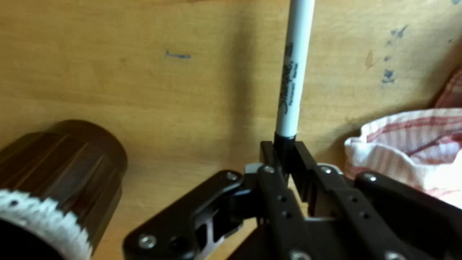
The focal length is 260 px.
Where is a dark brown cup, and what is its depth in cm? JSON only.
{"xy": [75, 162], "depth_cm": 13.5}
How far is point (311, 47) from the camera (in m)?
0.154
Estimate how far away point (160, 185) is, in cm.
20.2
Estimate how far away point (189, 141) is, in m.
0.183
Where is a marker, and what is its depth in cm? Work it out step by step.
Location: (294, 72)
Edges: (283, 67), (305, 70)
Apparent span = sqrt((305 - 283)^2 + (70 - 67)^2) = 22 px
Real span ≈ 1.1 cm
Distance = focal length * real span / apparent span = 260 * 1.1 / 22 = 13.0 cm
